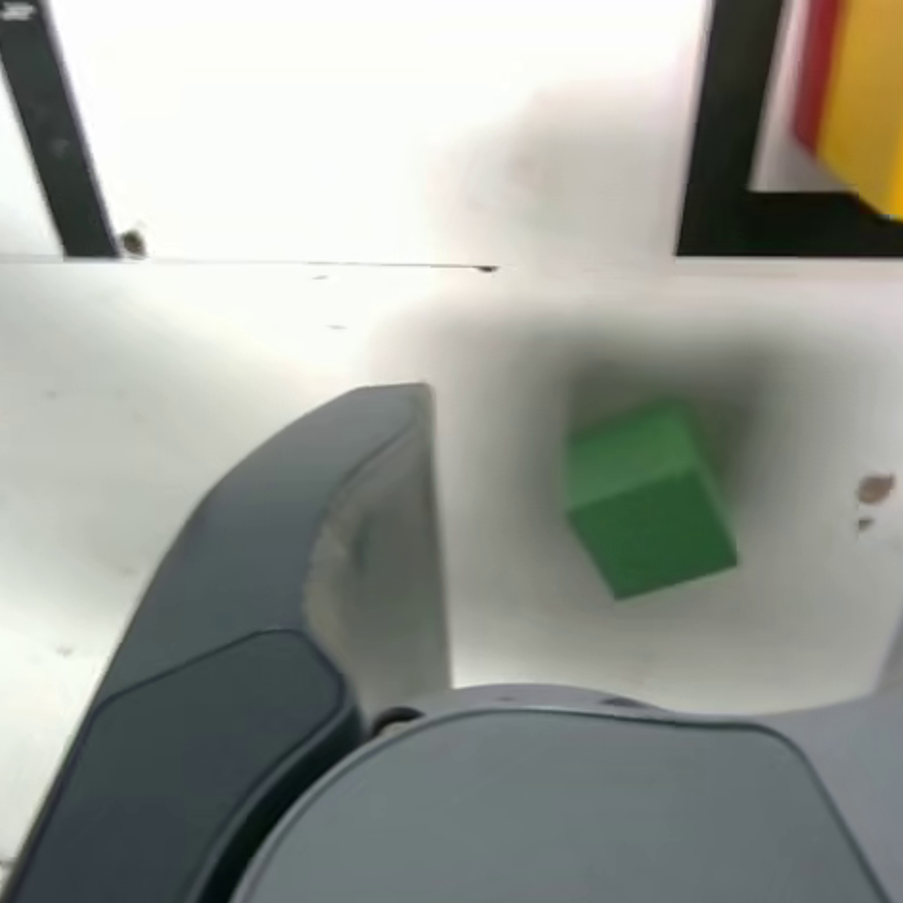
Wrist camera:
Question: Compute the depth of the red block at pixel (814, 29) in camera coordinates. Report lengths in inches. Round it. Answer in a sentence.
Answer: Looking through the camera, the red block at pixel (814, 29) is about 7 inches away.

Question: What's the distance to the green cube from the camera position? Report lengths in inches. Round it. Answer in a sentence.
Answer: The estimated depth of the green cube from the camera is 8 inches.

